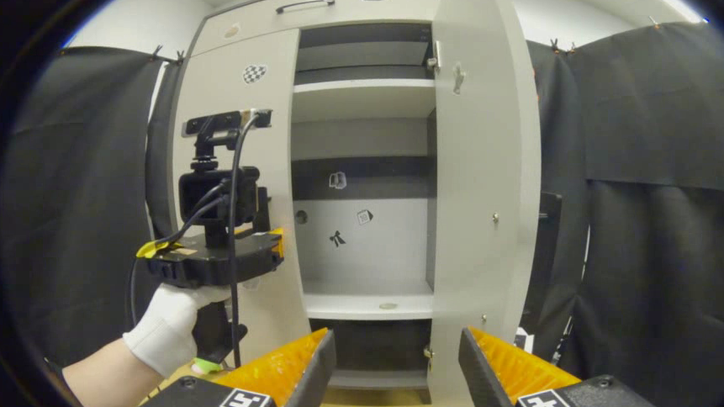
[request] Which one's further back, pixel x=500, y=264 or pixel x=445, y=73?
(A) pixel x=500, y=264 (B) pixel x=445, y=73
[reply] B
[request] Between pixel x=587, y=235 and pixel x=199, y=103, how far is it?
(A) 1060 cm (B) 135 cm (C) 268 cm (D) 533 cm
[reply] B
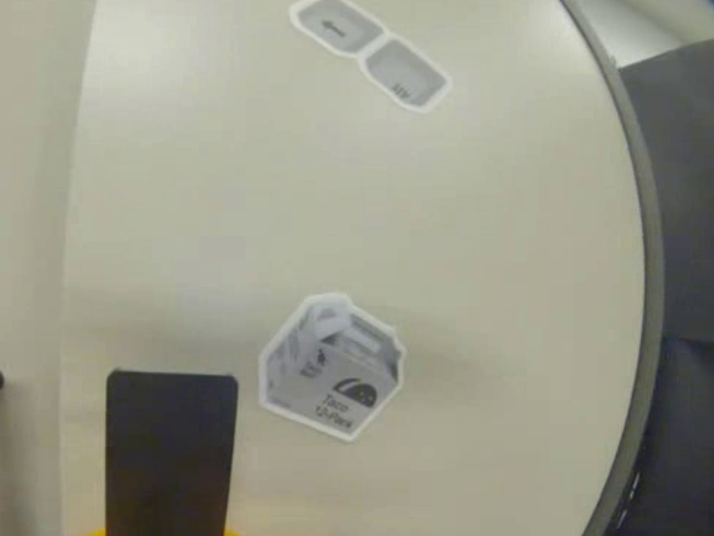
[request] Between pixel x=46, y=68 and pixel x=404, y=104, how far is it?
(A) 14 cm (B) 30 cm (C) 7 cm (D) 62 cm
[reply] A
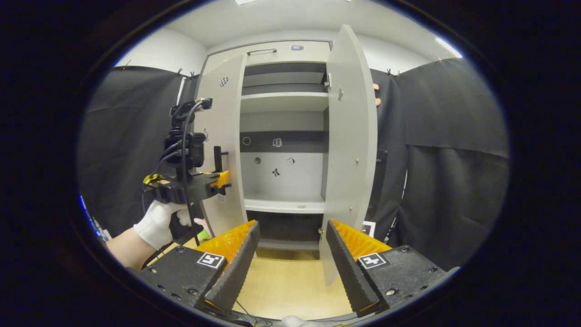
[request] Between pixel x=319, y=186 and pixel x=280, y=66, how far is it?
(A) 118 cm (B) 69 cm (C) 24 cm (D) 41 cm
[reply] B
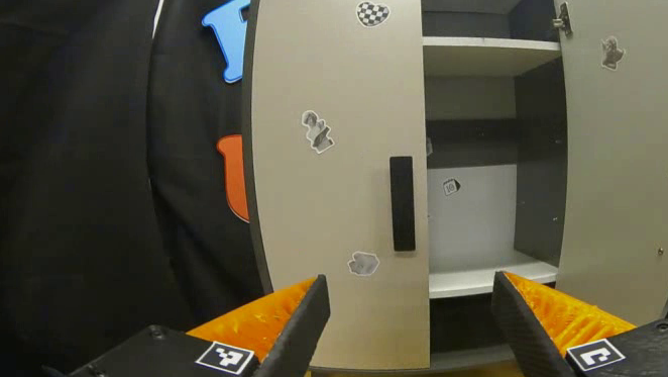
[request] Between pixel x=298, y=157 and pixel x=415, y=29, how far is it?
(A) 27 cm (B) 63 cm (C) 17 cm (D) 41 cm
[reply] A
